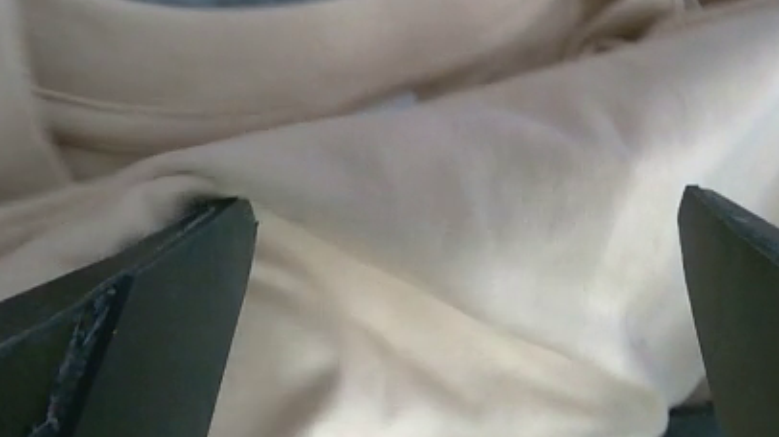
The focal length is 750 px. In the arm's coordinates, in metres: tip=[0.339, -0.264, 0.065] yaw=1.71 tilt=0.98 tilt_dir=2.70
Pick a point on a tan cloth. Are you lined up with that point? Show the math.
Tan cloth: pixel (467, 353)
Going straight down, the gripper lands at: (414, 197)
Gap right in the image: about 0.025 m
Gap up in the image: about -0.047 m
Image right, in the arm's axes = (cos(yaw), sin(yaw)) = (cos(1.71), sin(1.71)) = (-0.139, 0.990)
Image up, in the arm's axes = (-sin(yaw), cos(yaw)) = (-0.990, -0.139)
Move = gap right * image right + gap up * image up = 0.025 * (-0.139, 0.990) + (-0.047) * (-0.990, -0.139) = (0.043, 0.031) m
Target = tip + move = (0.339, -0.264) + (0.043, 0.031) = (0.382, -0.233) m
Distance to move = sqrt(0.043^2 + 0.031^2) = 0.053 m
Lined up (within 0.02 m)? 0.053 >= 0.02, so no
